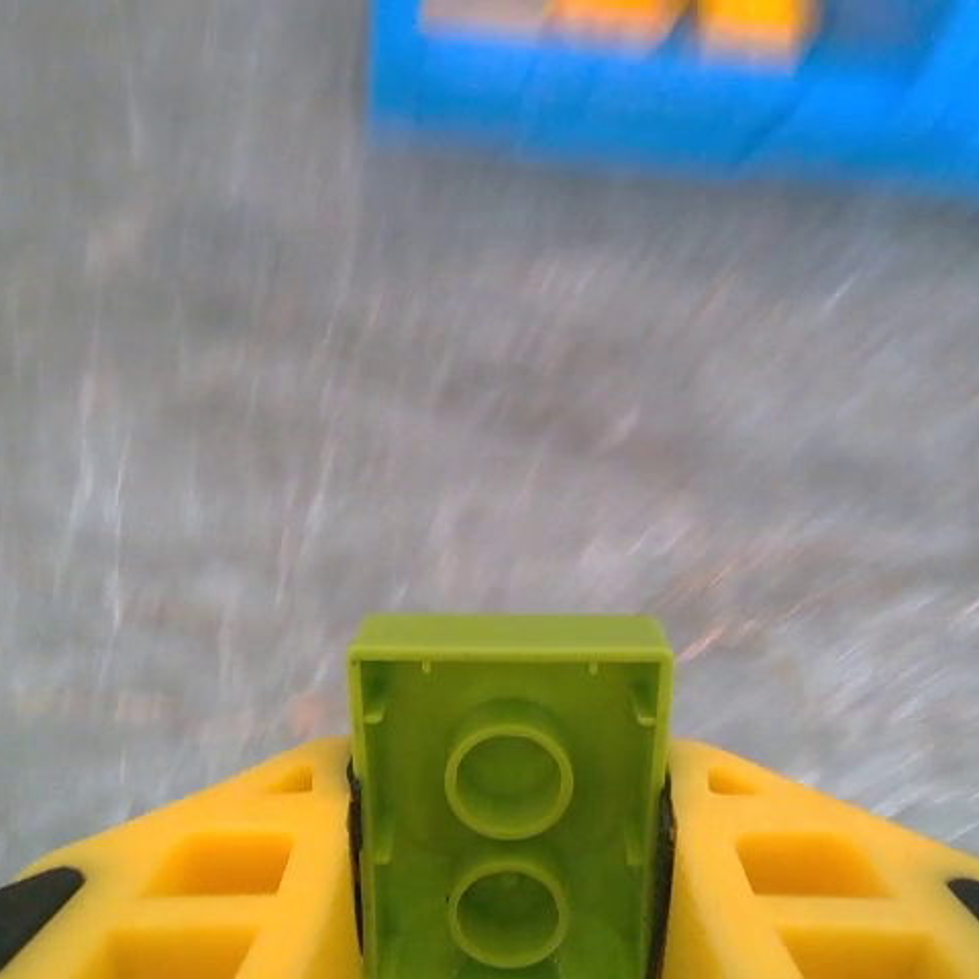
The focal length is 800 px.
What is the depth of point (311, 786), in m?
0.081
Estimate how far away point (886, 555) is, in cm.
25.7
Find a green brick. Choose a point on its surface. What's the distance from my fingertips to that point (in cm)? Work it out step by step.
Where the fingertips would meet: pixel (510, 788), depth ~ 9.4 cm
Green brick: pixel (512, 735), depth ~ 7.9 cm
Forward = object depth - fingertip depth = 7.9 - 9.4 = -1.5 cm
Right of the fingertips ~ 0.0 cm
Down from the fingertips ~ -1.1 cm
Straight-line distance = sqrt(forward**2 + right**2 + down**2) = sqrt((-1.5)**2 + 0.0**2 + (-1.1)**2) = 1.9 cm
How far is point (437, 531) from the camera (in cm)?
23.3
